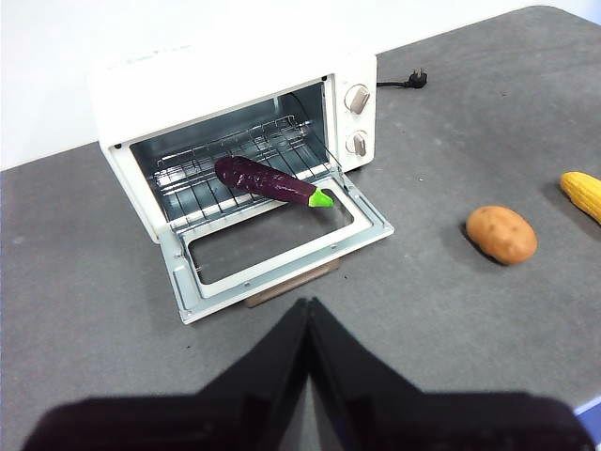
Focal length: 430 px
In this photo, which way should my eyes move to go from the eggplant to the potato, left or right? -> right
If this photo were rotated 180 degrees, would the potato end up to the left or right of the eggplant? -> left
